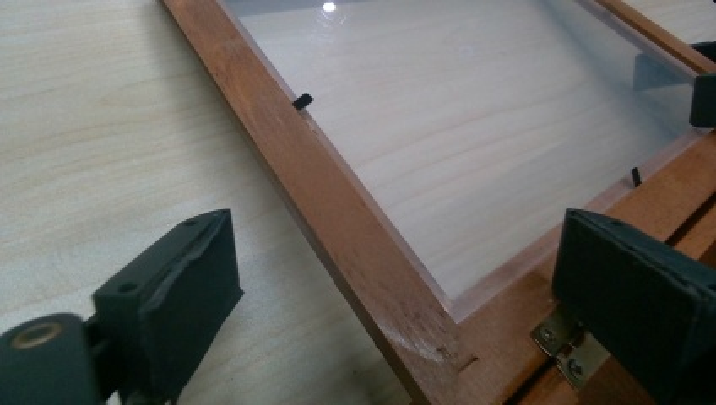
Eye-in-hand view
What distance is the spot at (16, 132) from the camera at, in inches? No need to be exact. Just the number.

5

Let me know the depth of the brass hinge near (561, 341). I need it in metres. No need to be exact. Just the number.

0.08

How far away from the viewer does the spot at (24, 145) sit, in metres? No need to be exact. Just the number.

0.12

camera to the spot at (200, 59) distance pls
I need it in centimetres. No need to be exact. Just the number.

12

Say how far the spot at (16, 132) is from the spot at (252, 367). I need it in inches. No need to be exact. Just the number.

4

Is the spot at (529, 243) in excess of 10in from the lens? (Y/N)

N

